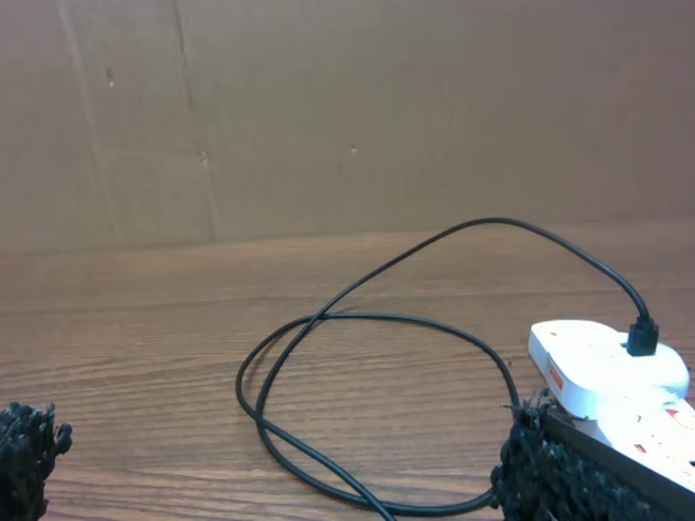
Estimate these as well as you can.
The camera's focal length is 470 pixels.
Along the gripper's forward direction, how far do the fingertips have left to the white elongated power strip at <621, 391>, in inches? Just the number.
5.6

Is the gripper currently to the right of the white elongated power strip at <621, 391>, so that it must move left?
no

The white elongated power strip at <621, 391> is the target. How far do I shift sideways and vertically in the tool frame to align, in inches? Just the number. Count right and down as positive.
(7.6, 4.4)

